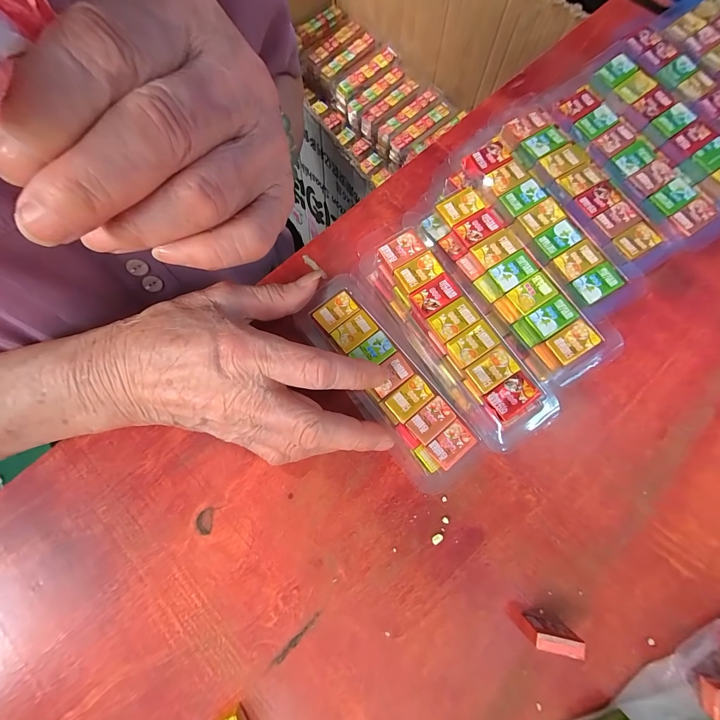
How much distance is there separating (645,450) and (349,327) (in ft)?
0.68

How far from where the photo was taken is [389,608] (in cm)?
17.9

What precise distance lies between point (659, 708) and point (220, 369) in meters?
0.29

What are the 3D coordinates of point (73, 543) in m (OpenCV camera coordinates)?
(-0.168, 0.108, 0.184)

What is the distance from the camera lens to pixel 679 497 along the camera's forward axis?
194 millimetres

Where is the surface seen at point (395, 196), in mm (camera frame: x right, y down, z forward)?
(28, -127, 243)

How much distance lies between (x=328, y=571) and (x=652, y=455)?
217 mm

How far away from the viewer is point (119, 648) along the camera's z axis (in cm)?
17.1

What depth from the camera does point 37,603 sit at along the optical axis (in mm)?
175

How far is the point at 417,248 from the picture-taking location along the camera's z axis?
0.603 feet

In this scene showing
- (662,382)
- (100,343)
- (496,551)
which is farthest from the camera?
(662,382)

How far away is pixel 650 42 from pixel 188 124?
0.33 meters

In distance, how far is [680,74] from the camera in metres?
0.22

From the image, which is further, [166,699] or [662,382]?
[662,382]

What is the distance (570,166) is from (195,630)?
1.166 feet

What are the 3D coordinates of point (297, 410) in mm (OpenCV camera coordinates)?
(-31, 25, 154)

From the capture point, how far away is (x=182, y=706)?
0.545 feet

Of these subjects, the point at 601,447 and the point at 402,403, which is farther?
the point at 601,447

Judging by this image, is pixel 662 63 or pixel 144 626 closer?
pixel 144 626

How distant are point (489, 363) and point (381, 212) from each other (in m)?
0.15

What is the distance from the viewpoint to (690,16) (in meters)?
0.23

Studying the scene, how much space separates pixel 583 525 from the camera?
0.19m

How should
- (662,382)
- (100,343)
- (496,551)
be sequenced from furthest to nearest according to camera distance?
(662,382)
(496,551)
(100,343)
